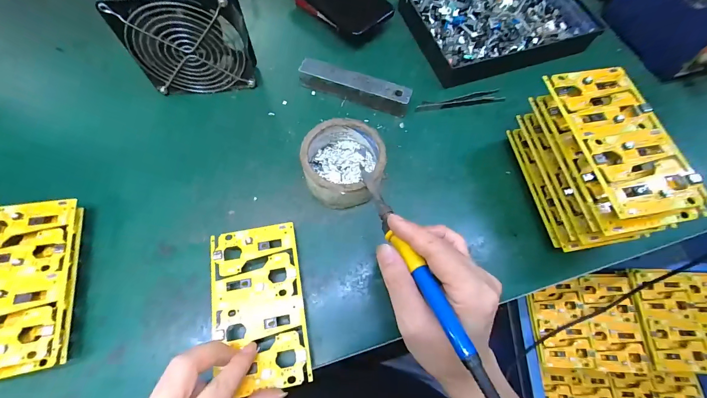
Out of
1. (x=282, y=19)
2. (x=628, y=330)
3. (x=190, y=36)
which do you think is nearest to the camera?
(x=190, y=36)

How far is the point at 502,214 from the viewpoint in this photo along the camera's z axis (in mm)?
339

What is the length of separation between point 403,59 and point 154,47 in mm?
294

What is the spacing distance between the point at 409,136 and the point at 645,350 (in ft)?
1.651

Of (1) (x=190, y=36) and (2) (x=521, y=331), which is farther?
(2) (x=521, y=331)

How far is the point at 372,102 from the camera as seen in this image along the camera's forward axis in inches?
15.03

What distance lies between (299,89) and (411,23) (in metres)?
0.187

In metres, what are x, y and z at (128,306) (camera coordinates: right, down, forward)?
(-0.210, 0.100, 0.292)

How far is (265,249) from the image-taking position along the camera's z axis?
30.1 cm

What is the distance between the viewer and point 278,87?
398 mm

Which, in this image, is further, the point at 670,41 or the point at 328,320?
the point at 670,41

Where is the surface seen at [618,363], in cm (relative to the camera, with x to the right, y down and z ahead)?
(41.3, 25.6, 49.0)

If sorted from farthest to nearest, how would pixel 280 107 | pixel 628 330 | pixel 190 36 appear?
pixel 628 330 > pixel 280 107 > pixel 190 36

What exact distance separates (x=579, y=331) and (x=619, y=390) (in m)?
0.169

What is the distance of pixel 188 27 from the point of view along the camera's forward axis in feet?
1.033

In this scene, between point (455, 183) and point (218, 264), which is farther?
point (455, 183)

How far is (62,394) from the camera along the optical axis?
10.42 inches

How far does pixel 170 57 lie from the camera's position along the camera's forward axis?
34.0 centimetres

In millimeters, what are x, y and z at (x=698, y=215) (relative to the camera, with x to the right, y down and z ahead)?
(272, 13, 247)

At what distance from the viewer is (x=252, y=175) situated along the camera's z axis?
0.351m

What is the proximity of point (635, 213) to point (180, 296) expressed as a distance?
39.1 cm

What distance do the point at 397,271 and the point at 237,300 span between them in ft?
0.485

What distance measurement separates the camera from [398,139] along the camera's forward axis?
378 mm
